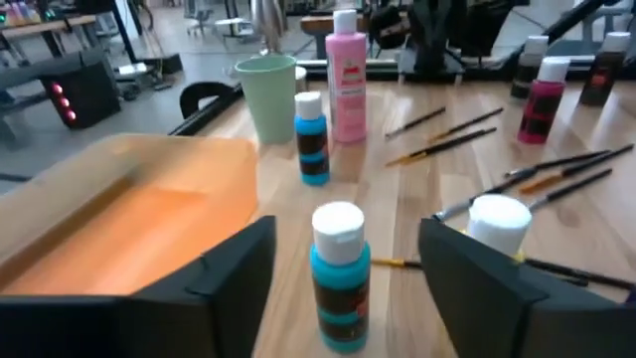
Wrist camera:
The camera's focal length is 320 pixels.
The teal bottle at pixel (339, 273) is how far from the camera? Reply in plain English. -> It's 16.0cm away.
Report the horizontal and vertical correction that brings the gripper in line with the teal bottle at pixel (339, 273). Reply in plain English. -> Adjust 0.1cm to the left and 4.2cm down.
